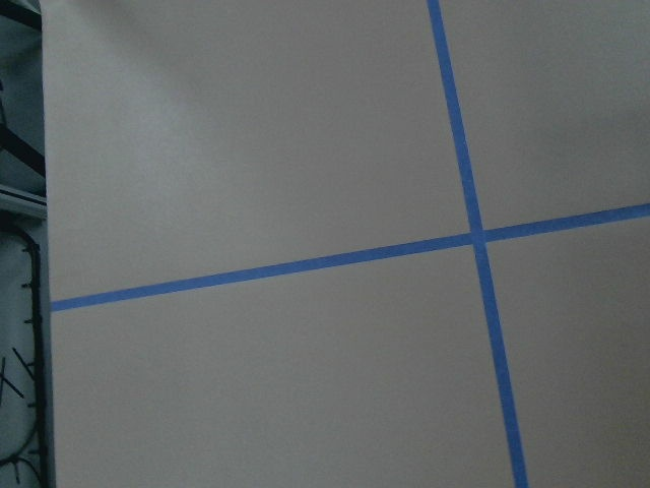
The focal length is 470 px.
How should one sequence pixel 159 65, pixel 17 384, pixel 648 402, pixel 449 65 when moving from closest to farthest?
pixel 648 402 → pixel 449 65 → pixel 159 65 → pixel 17 384

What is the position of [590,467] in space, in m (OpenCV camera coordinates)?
(0.195, 0.162, 0.347)

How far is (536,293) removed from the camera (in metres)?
0.370

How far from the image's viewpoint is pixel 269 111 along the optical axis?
0.436m

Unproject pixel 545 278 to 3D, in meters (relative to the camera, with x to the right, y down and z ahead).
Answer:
(0.173, 0.024, 0.370)

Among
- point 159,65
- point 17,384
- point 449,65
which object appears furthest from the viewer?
point 17,384

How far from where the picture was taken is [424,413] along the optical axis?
374mm

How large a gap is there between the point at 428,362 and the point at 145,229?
281 mm

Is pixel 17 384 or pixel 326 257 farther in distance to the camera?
pixel 17 384

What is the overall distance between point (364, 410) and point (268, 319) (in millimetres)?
109

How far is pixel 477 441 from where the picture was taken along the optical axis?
36.4cm

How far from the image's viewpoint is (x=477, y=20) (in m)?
0.410

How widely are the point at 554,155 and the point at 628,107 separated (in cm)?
6.8

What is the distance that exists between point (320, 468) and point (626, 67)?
0.408m

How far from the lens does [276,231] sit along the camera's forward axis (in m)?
0.419

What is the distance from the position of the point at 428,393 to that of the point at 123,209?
0.322m

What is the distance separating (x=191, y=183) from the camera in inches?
17.38

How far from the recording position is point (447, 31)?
41.4cm

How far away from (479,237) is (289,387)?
201mm

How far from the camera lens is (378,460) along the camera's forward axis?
376 millimetres

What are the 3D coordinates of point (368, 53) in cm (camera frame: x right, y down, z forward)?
(3.8, -17.4, 42.5)

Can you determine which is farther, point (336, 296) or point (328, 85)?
point (328, 85)

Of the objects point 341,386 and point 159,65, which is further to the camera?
point 159,65
